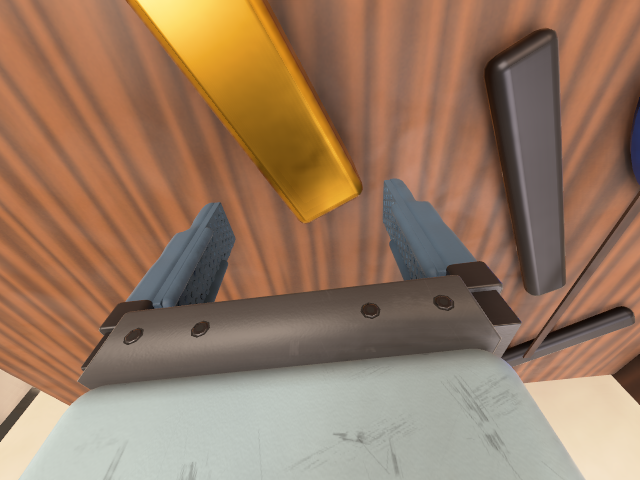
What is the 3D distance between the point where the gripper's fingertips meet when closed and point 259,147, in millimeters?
45

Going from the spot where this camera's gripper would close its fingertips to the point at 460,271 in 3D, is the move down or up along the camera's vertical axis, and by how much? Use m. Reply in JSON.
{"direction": "down", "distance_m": 0.027}

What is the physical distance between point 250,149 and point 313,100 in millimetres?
38

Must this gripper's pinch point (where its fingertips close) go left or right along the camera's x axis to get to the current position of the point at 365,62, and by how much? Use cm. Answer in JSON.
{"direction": "right", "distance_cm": 3.6}

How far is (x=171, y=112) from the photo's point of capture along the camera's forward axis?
0.157m

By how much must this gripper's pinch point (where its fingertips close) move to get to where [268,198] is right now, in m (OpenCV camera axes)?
(-0.031, -0.015, 0.044)

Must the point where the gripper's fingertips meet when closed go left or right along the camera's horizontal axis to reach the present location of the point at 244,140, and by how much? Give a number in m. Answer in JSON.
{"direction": "left", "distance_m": 0.028}

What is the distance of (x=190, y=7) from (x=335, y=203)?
0.101 m

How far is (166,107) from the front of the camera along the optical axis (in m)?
0.155

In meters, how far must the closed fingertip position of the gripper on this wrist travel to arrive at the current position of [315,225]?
0.061

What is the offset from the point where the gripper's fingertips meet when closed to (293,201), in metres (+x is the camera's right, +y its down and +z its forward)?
(-0.006, -0.005, -0.010)

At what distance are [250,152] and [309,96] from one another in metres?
0.039

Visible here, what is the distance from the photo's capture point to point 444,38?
0.140 metres

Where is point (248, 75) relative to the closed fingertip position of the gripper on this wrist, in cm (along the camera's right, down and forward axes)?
(-2.1, -5.3, -4.6)

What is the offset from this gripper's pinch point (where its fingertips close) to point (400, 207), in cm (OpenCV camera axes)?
(4.7, 0.2, -3.6)

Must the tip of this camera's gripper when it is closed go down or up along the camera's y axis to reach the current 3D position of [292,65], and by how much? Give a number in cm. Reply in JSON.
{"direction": "up", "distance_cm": 5.7}

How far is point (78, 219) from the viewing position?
20.0 centimetres

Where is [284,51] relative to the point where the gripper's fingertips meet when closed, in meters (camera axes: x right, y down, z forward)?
(-0.005, -0.061, -0.049)

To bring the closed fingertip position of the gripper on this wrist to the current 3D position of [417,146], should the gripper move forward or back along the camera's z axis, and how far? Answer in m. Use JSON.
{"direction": "forward", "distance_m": 0.024}

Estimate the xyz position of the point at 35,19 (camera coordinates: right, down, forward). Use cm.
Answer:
(-14.8, -11.5, 12.9)
